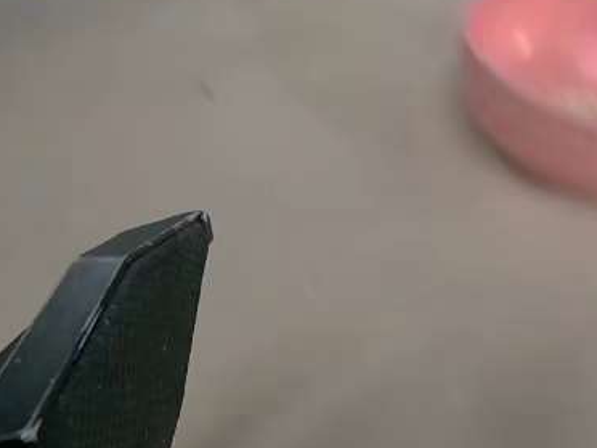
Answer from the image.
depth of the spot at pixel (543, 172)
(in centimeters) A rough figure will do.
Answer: About 26 cm.
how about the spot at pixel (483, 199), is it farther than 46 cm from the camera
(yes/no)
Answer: No.
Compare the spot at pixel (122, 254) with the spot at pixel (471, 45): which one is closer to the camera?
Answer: The spot at pixel (122, 254).
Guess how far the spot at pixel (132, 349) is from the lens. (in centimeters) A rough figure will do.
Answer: About 7 cm.
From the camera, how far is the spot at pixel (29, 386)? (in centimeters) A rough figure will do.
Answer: About 6 cm.
